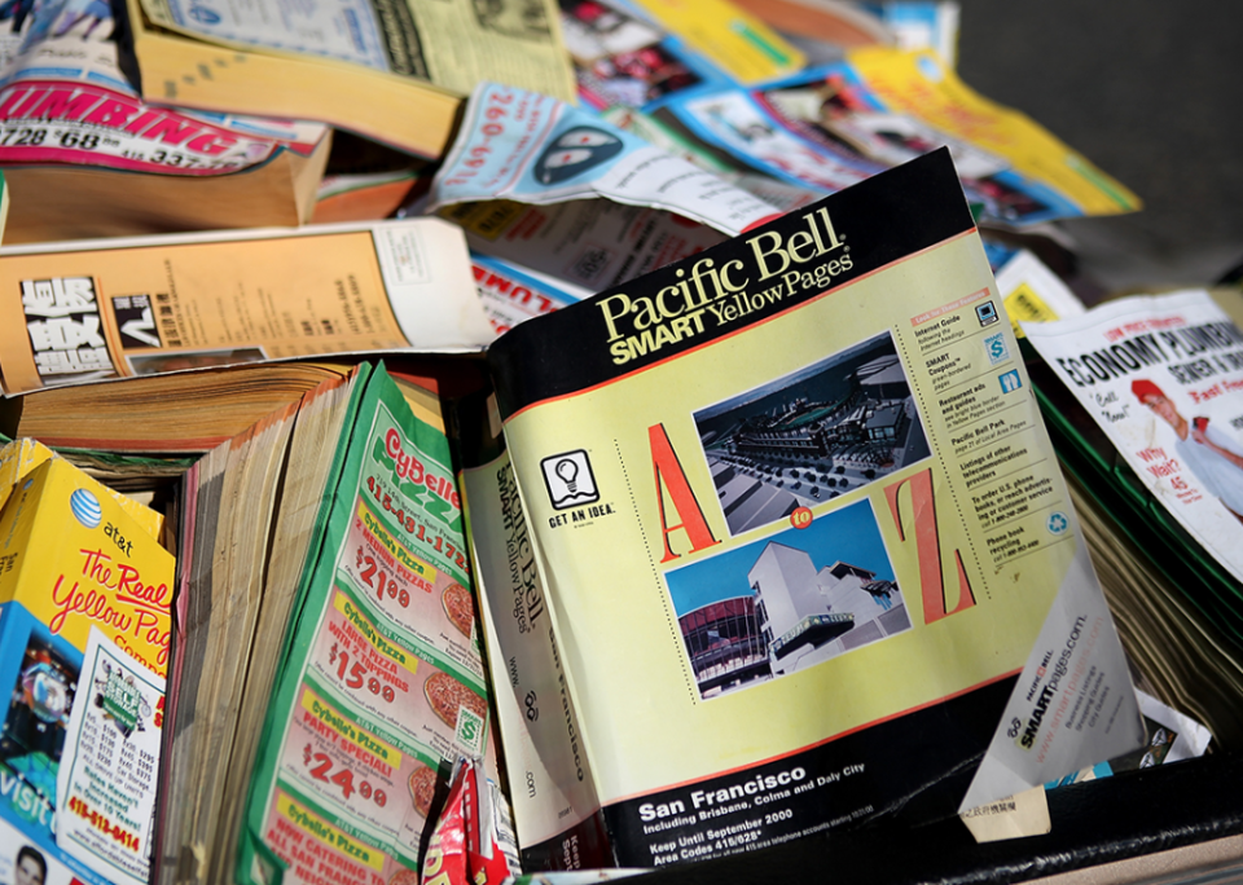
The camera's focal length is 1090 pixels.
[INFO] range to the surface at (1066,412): 49.7 centimeters
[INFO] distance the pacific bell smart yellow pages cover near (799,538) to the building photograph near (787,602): 2.6 centimeters
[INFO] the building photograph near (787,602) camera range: 44.8 centimeters
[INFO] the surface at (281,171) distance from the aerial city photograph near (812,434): 29.5 centimeters
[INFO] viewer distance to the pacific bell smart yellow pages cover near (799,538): 45.2 centimeters
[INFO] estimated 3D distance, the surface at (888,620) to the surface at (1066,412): 13.9 centimeters
